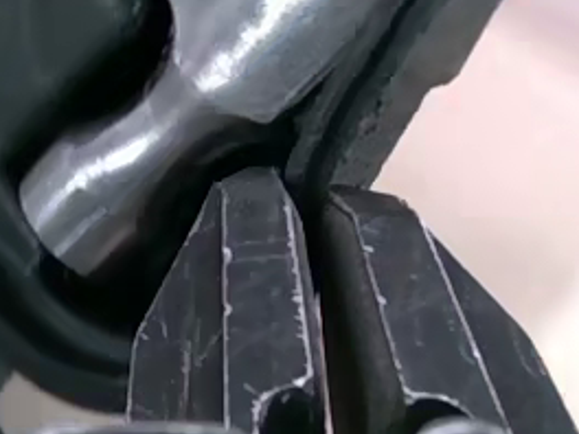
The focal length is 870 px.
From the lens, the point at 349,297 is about 7 cm away.
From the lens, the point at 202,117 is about 9 cm away.
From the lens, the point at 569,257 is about 19 cm away.
